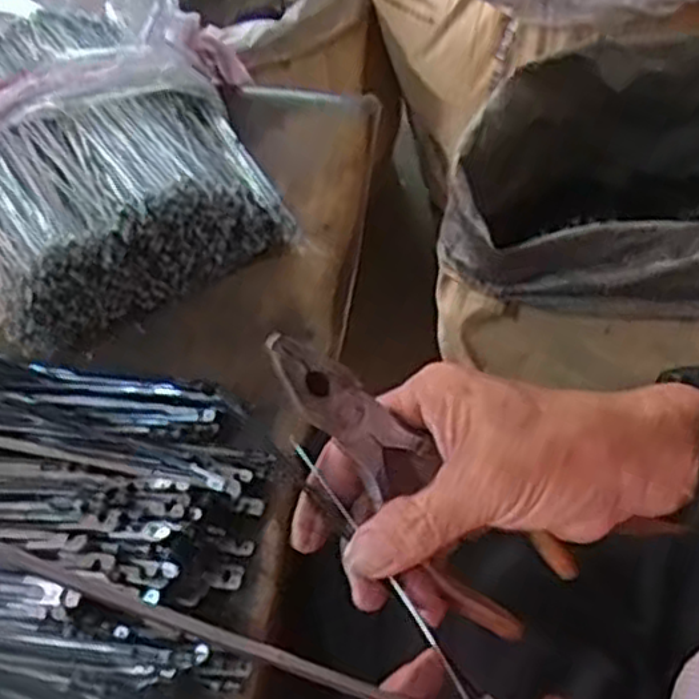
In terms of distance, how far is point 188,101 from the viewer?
52.6cm

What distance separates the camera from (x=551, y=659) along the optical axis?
1.274 feet

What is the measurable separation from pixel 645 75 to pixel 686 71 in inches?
1.44

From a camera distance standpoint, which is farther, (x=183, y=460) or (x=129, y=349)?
(x=129, y=349)

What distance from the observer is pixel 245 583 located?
0.439 metres

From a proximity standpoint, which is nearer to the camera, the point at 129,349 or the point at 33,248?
the point at 33,248

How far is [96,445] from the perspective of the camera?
0.454 metres

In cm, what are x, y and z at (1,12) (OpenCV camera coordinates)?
(-20.3, -19.7, 51.7)

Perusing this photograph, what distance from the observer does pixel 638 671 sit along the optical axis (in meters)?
0.422

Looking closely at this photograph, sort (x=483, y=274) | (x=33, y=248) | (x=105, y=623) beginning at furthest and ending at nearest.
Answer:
(x=483, y=274) → (x=33, y=248) → (x=105, y=623)

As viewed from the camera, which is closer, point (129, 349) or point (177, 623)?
point (177, 623)

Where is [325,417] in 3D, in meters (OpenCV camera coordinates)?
(-0.008, 0.024, 0.309)

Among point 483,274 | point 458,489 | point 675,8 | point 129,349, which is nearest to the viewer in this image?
point 458,489

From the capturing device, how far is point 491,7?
0.775 metres

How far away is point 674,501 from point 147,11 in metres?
0.424

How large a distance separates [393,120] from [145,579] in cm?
90.5

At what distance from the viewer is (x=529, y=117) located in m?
0.710

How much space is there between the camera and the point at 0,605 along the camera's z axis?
406mm

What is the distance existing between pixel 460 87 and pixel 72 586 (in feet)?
2.083

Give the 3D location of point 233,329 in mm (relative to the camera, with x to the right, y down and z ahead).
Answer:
(-68, -12, 517)

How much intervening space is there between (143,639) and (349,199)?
289mm

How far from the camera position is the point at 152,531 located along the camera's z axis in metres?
0.405

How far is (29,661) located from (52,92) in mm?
300
